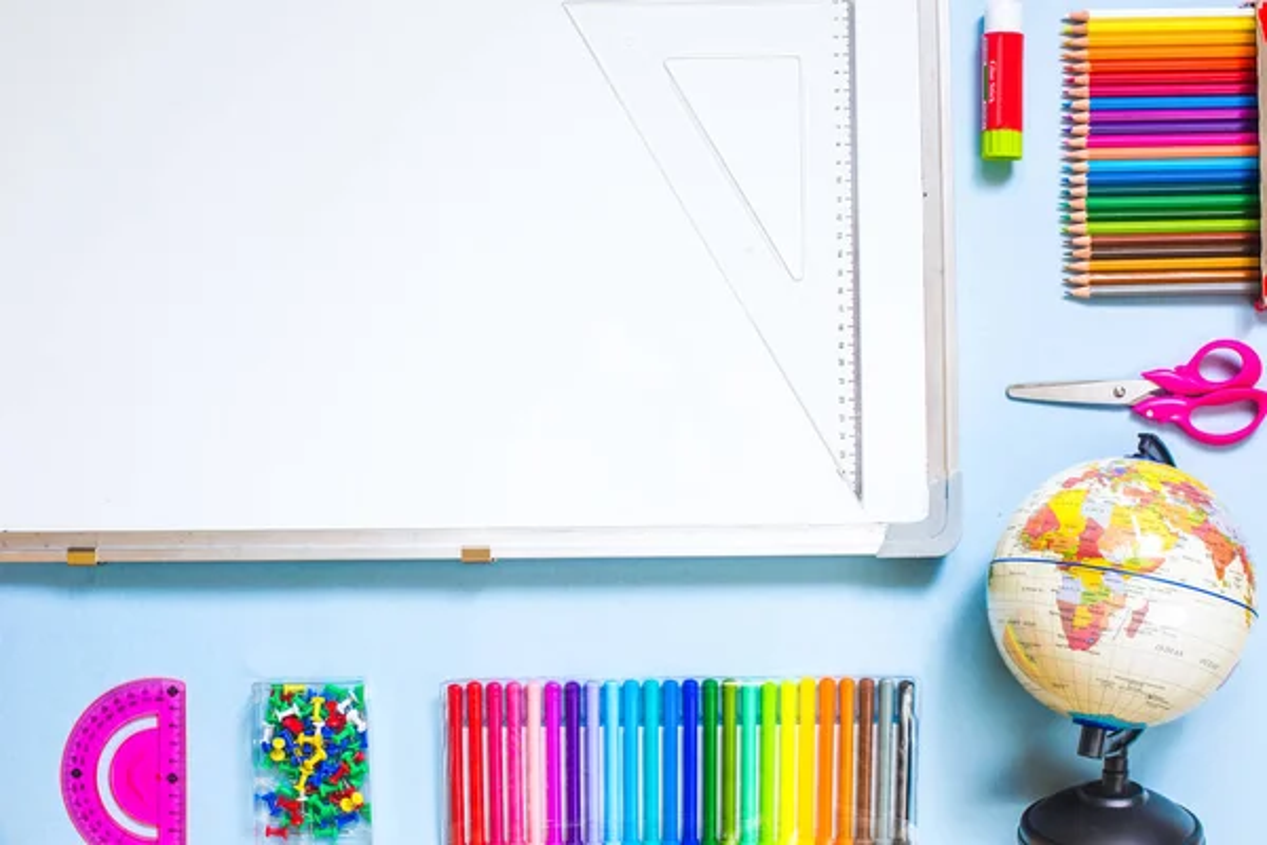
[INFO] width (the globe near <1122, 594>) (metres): 0.14
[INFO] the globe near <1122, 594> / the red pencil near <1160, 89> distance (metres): 0.32
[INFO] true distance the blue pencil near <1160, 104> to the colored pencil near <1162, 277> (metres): 0.10
